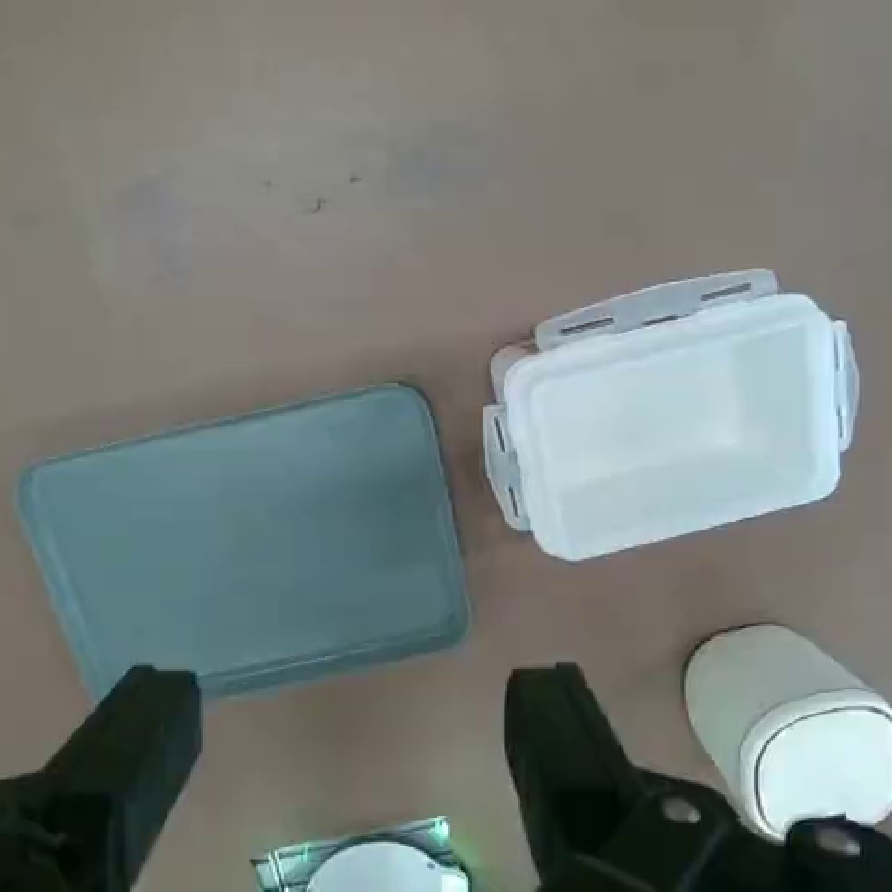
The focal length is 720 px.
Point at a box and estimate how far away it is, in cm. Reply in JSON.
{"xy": [671, 433], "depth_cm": 61.6}
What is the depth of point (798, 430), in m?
0.539
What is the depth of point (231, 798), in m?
0.699
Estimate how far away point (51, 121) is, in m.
0.528
